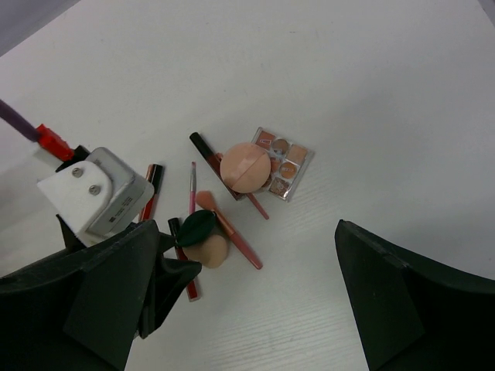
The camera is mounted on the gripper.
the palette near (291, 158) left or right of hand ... Right.
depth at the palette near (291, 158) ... 34.5 cm.
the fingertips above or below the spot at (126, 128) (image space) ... Below.
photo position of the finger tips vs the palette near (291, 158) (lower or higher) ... Lower.
